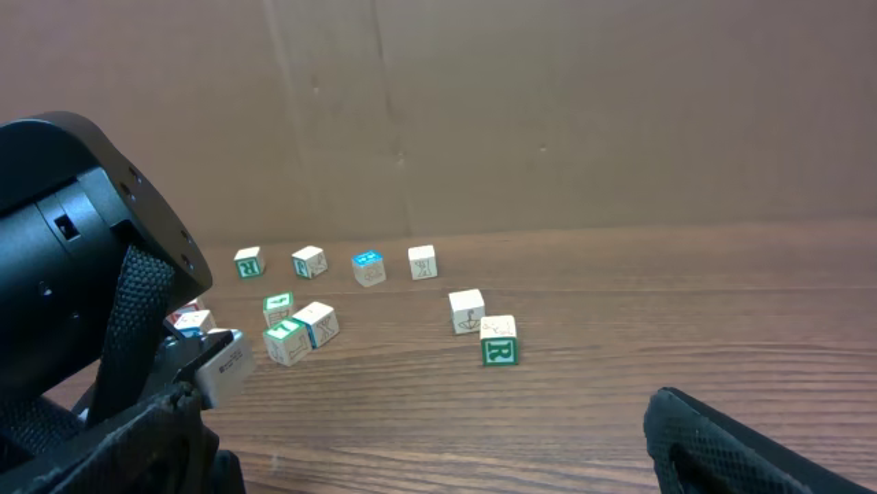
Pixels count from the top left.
> Guess how far the small white-sided wooden cube at (467, 302) is from the lens.
419mm
> Guess how far the teal-lettered cube at (498, 324) is from the lens.
381mm
> Guess how far the blue-marked cube at (370, 273) is from the lens.
534mm
> Can I get the width of the teal-lettered cube at (498, 324)?
29mm
